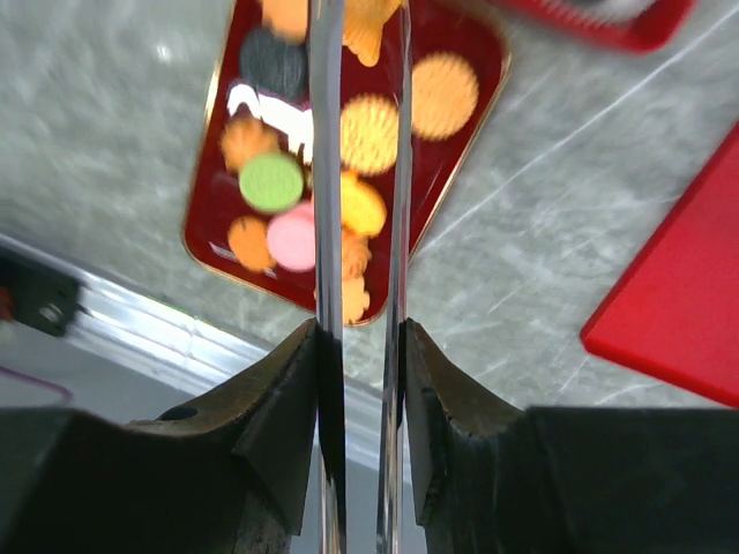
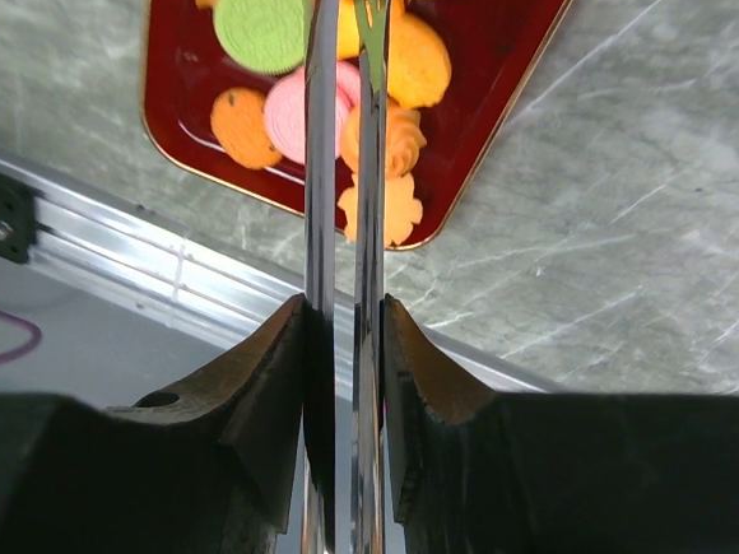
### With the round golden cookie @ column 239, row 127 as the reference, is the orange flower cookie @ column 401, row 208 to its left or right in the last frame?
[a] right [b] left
a

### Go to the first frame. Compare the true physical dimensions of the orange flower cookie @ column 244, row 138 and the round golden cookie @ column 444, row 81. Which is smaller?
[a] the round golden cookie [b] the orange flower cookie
b

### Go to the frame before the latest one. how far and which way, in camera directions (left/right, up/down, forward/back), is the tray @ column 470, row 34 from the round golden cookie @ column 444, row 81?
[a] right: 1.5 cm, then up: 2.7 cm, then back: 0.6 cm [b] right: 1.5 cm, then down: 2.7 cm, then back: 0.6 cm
a

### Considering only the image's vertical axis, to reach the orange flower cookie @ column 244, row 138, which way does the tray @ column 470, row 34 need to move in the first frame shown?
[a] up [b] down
b

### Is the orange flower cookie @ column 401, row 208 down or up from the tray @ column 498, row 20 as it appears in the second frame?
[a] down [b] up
a

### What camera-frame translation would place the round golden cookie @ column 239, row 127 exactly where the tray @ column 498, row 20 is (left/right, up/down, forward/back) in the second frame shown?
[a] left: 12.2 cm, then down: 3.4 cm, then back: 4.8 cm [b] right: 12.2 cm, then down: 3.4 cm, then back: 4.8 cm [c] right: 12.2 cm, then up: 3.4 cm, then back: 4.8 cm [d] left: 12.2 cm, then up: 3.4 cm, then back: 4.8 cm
c

